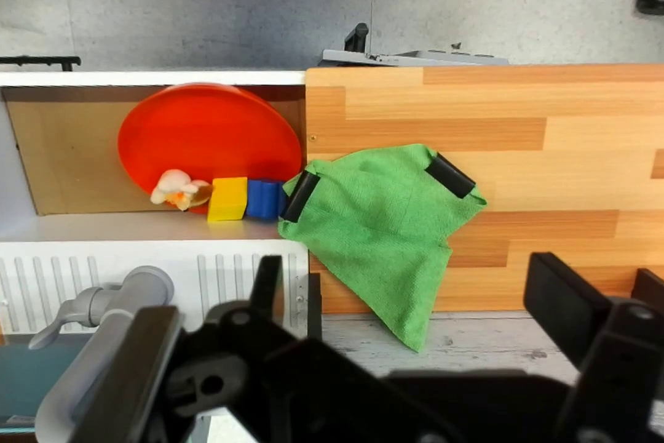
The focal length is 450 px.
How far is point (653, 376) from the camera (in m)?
0.086
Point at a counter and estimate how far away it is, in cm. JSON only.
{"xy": [582, 185], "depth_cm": 47.9}
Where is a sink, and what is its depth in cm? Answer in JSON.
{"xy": [122, 78], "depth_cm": 47.7}
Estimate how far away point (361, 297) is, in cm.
46.7
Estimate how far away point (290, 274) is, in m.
0.487
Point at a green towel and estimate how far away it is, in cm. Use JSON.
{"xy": [386, 228], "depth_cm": 45.6}
